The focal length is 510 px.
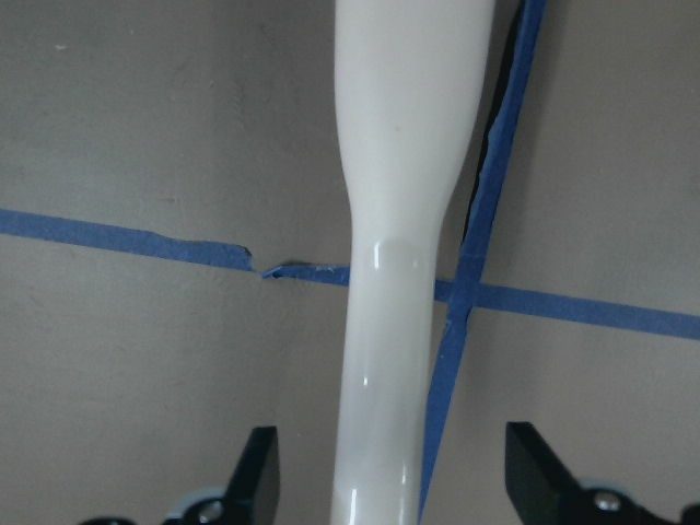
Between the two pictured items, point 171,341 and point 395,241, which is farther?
point 171,341

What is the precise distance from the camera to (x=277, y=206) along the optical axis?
18.9 cm

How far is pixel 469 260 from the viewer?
0.629 feet

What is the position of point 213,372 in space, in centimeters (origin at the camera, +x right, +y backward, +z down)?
(-5.7, -21.2, 4.5)

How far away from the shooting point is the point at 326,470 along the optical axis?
0.225 metres

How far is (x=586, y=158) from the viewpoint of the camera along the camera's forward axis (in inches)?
7.03

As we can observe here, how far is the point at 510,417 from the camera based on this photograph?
0.697 feet

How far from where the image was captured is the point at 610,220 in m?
0.185

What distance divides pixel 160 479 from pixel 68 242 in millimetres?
114

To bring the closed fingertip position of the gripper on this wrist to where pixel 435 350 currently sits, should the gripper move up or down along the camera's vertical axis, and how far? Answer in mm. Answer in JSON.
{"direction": "up", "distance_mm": 23}

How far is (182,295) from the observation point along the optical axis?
0.661ft

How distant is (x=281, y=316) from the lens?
0.665 feet

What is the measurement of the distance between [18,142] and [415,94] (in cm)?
15.2

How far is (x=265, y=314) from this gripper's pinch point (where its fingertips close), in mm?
73

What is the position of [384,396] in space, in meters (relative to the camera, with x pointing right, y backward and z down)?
(0.008, -0.124, 0.032)

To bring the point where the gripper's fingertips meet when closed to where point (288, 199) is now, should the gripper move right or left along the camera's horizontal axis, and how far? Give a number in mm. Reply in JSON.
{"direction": "left", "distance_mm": 36}

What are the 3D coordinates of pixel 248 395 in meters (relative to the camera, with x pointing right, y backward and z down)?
(-0.043, -0.215, 0.055)

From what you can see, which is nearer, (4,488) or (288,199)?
(288,199)

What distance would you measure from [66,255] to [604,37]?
0.688 ft

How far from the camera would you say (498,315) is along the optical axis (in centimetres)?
19.8

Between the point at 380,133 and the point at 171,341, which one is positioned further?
the point at 171,341

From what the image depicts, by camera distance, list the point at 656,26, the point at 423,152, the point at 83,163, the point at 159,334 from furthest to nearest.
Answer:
the point at 159,334, the point at 83,163, the point at 656,26, the point at 423,152

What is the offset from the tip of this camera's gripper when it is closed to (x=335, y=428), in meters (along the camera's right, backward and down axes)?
(-0.019, -0.058, 0.013)

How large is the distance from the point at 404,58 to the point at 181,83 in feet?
0.308

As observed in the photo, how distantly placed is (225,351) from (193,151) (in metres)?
0.081

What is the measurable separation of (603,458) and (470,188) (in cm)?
13.3

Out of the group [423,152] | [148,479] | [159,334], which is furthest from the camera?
[148,479]
